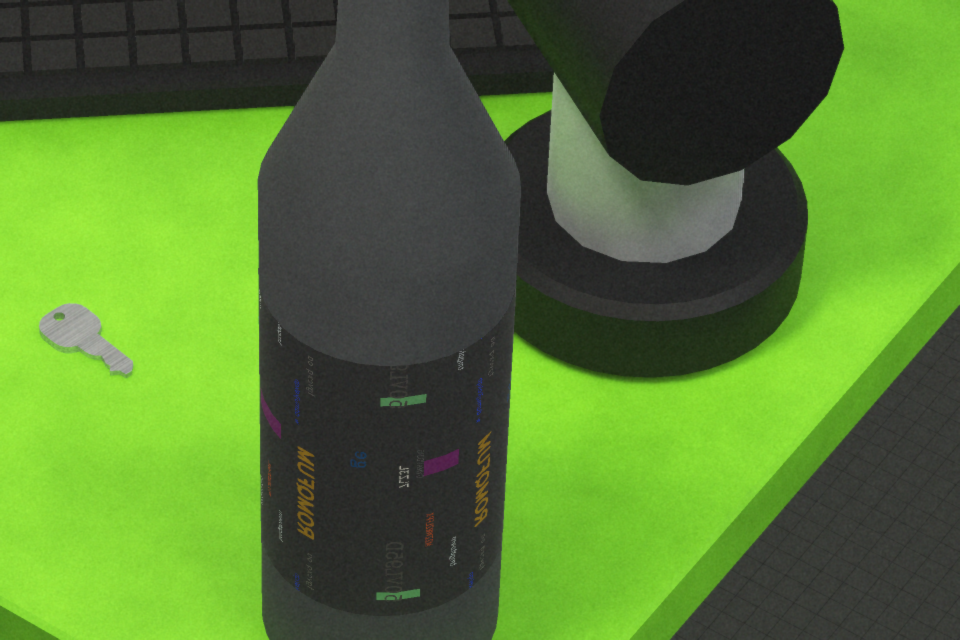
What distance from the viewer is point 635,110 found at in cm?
127.3

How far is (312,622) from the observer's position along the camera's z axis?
4.076 feet

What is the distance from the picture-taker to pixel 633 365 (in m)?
1.353

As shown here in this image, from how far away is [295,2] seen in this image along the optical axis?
1.469 metres

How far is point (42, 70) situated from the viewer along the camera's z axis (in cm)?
143.8

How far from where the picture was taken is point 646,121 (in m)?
1.279

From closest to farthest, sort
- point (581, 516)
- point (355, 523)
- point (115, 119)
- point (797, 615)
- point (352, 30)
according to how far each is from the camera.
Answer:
point (352, 30) < point (355, 523) < point (581, 516) < point (115, 119) < point (797, 615)

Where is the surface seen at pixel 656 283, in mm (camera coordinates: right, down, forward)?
(59, -12, 1345)

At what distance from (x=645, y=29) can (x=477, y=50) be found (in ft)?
0.697

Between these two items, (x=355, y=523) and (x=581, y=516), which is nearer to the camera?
(x=355, y=523)

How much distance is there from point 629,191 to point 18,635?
0.815 ft

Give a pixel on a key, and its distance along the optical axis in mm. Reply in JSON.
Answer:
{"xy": [82, 337], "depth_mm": 1363}

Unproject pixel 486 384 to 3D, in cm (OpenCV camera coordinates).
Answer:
(0.2, 1.9, 117.9)

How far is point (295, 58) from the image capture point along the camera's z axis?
1.451 metres

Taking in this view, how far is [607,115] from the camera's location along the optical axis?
126.9cm

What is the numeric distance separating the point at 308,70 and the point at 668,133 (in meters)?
0.204

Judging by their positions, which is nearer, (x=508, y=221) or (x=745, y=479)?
(x=508, y=221)

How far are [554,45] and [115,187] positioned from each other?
0.206 m
